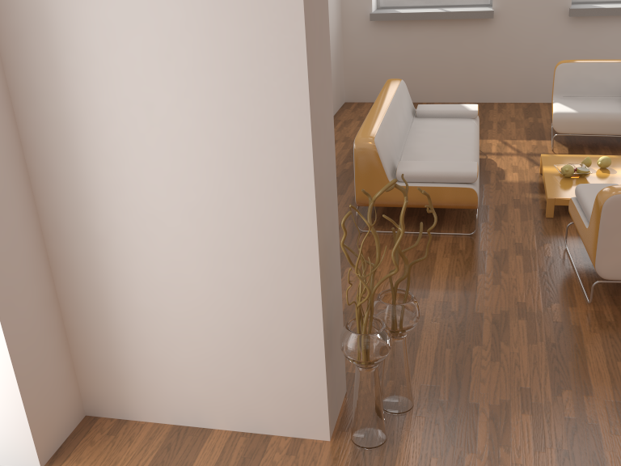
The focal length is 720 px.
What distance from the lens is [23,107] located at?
2660 mm

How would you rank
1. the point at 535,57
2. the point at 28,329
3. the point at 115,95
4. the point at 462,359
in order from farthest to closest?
1. the point at 535,57
2. the point at 462,359
3. the point at 28,329
4. the point at 115,95

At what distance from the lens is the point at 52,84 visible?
259 cm

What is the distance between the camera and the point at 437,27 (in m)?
7.91

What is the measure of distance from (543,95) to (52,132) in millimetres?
6430

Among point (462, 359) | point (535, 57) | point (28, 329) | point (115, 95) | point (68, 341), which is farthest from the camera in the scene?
point (535, 57)

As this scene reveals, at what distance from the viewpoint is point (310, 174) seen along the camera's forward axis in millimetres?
2492

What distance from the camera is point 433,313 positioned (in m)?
3.85

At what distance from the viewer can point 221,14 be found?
235cm

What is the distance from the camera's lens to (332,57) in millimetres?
7764

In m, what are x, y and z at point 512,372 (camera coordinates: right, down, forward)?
(0.94, 0.65, 3.31)

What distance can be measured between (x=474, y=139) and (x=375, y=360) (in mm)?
3300

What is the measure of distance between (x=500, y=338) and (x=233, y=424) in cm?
142

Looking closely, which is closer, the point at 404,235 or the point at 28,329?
the point at 28,329

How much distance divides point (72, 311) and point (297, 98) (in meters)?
1.36

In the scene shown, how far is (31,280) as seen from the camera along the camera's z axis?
2.81 m

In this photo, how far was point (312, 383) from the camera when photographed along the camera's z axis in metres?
2.85

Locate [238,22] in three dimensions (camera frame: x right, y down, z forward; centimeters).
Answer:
(-23, -68, 234)

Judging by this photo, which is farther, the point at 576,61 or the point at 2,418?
the point at 576,61

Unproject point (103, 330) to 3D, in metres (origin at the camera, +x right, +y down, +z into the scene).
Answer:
(-0.86, 0.41, 3.00)

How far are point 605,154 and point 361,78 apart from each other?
3.12 metres

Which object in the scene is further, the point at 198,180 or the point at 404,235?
the point at 404,235

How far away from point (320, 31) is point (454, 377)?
171 centimetres
